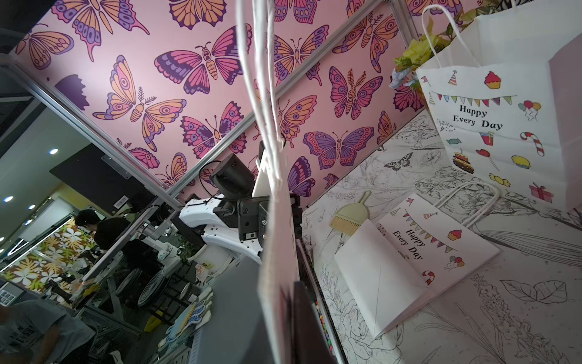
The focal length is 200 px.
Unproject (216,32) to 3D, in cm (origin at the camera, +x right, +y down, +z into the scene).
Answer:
(-21.9, -42.9, 64.6)

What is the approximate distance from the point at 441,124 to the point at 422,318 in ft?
1.218

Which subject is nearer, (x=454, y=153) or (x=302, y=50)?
(x=454, y=153)

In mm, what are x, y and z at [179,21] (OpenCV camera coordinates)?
(-325, -444, 622)

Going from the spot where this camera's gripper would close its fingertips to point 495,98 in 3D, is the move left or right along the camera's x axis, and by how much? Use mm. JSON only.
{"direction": "right", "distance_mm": 318}

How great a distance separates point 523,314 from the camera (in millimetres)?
299

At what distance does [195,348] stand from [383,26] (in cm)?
122.4

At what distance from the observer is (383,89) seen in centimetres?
79.5

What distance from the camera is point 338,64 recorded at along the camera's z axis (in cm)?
73.3

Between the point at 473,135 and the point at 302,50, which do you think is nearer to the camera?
the point at 473,135

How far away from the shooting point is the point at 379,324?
39.7 centimetres

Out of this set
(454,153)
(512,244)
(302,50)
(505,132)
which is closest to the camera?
(505,132)

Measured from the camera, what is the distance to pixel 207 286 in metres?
0.918

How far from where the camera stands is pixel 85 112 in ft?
2.151

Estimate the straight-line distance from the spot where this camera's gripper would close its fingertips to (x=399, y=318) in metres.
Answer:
0.407

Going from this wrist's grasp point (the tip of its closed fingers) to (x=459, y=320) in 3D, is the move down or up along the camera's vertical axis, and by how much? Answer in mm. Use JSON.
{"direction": "down", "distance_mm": 168}

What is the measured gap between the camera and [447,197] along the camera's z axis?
48.8cm

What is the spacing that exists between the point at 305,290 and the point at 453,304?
42.2 cm

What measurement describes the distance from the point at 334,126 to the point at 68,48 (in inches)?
34.36

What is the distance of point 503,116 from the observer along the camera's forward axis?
31.9cm

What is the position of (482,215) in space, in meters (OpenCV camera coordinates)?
(0.400, 0.071, 0.415)

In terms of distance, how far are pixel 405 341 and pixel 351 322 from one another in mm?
108

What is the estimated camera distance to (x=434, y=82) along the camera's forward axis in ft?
1.300

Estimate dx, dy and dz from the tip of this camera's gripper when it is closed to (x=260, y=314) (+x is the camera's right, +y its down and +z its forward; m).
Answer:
(-0.076, 0.327, 0.517)

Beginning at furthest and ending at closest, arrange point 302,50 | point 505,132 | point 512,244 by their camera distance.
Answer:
point 302,50 → point 512,244 → point 505,132

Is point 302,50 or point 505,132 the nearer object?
point 505,132

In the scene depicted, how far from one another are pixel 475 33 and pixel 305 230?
634 millimetres
